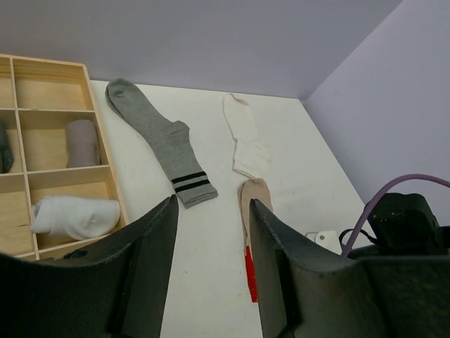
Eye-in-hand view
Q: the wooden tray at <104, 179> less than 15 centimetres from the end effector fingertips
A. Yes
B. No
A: B
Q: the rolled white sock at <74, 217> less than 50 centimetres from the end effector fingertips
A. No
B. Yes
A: B
